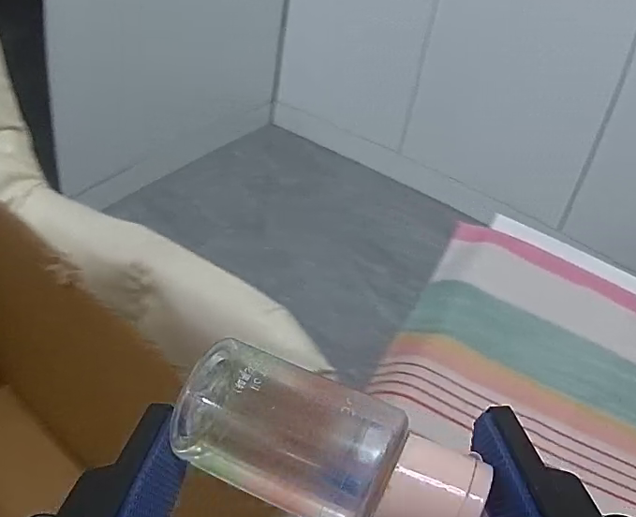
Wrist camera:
camera distance difference pixel (435, 171) vs pixel (267, 435): 139.0cm
camera-to-pixel (182, 92) distance: 133.5cm
pixel (534, 306) distance from lens: 54.8cm
real distance pixel (124, 171) to pixel (62, 144): 21.8cm
